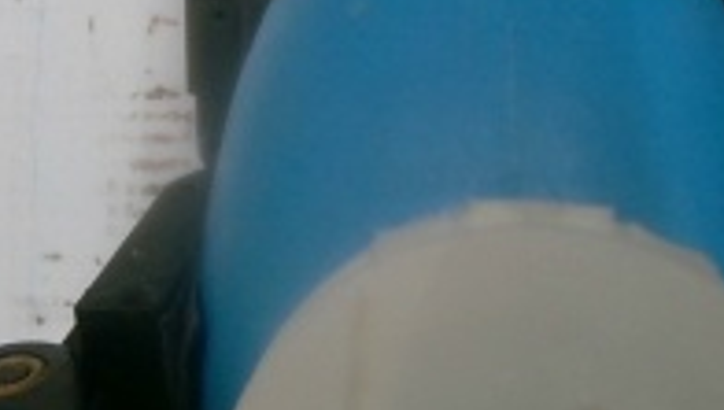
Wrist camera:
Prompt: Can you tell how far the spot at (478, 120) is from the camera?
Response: about 7.1 cm

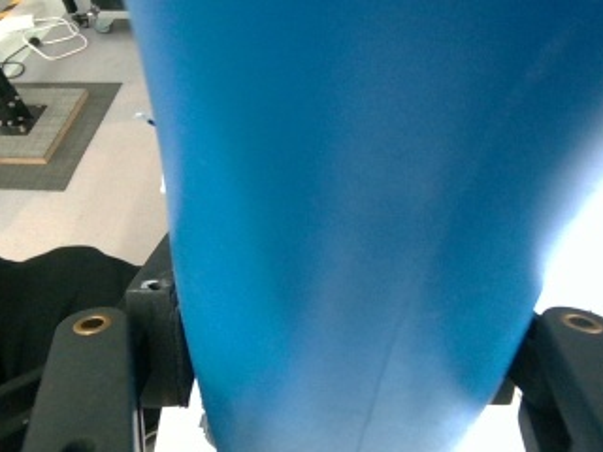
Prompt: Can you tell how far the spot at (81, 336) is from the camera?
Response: about 6.6 cm

